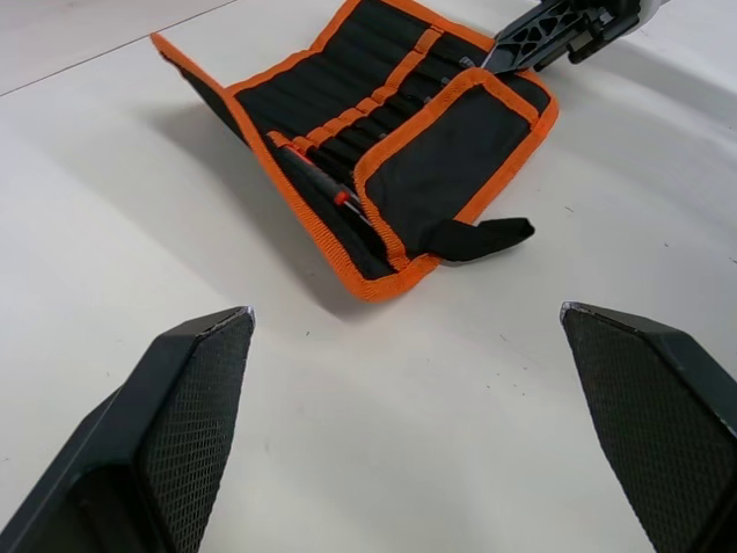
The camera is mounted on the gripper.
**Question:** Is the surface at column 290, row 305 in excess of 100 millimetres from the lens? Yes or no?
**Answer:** Yes.

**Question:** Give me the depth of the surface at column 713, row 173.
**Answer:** About 29.8 centimetres.

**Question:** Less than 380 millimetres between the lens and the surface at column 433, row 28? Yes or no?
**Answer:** Yes.

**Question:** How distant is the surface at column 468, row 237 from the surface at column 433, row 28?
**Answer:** That's roughly 16.6 centimetres.

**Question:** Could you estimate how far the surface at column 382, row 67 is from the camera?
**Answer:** 28.7 centimetres, roughly.

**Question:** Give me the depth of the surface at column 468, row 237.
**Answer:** 21.9 centimetres.

